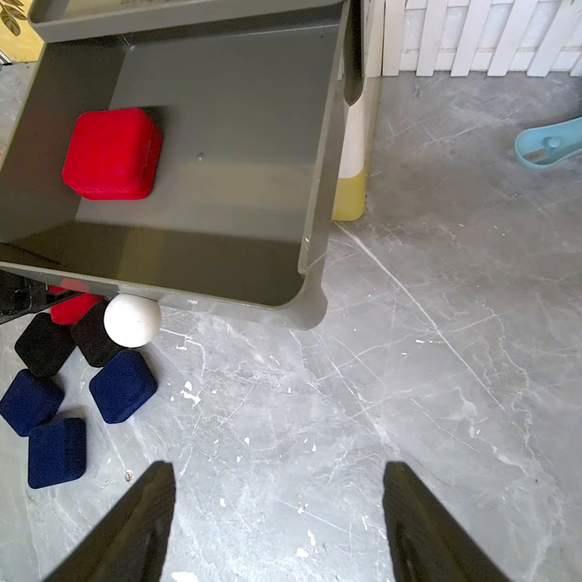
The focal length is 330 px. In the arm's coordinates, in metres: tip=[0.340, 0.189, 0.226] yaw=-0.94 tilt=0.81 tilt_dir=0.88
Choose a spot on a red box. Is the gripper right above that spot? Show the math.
Red box: at (112, 158)
Going straight down, the gripper lands at: (335, 431)
Gap right in the image ≈ -0.121 m
Gap up in the image ≈ 0.163 m
Image right, in the arm's axes = (cos(yaw), sin(yaw)) = (cos(-0.94), sin(-0.94)) = (0.590, -0.808)
Image up, in the arm's axes = (-sin(yaw), cos(yaw)) = (0.808, 0.590)
Move = gap right × image right + gap up × image up = -0.121 × (0.590, -0.808) + 0.163 × (0.808, 0.590) = (0.060, 0.194) m
Goal = tip + move = (0.340, 0.189) + (0.060, 0.194) = (0.400, 0.383) m
Distance to move = √(0.060² + 0.194²) = 0.203 m
Lined up (within 0.02 m)? 0.203 ≥ 0.02, so no
